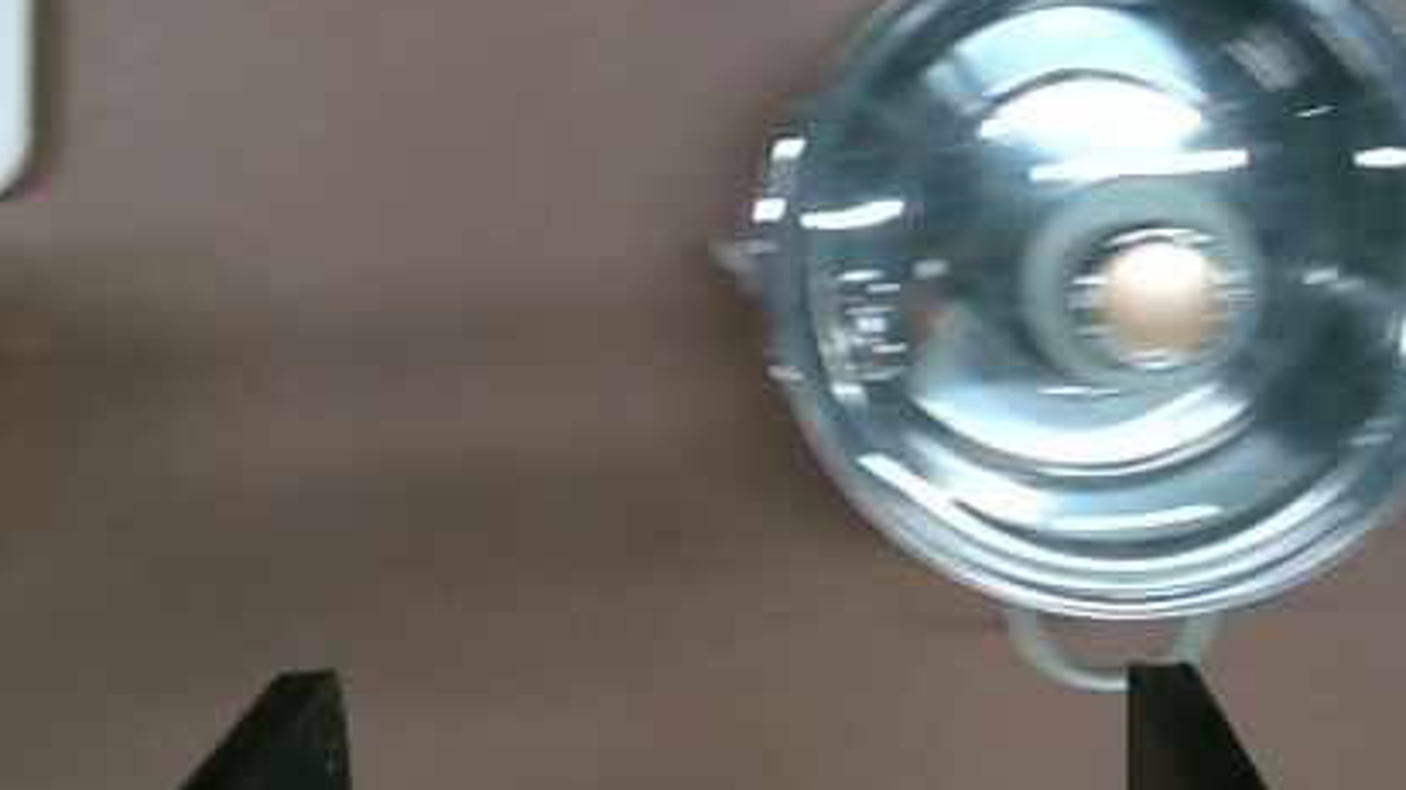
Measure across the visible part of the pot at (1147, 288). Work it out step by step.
Real size ≈ 25.3 cm
Edge pixels: (877, 10), (1396, 512)
Apparent size = √((1396 − 877)² + (512 − 10)²) = 722 px
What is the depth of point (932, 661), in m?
0.60
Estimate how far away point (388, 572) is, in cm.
60.6
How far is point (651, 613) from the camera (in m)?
0.60
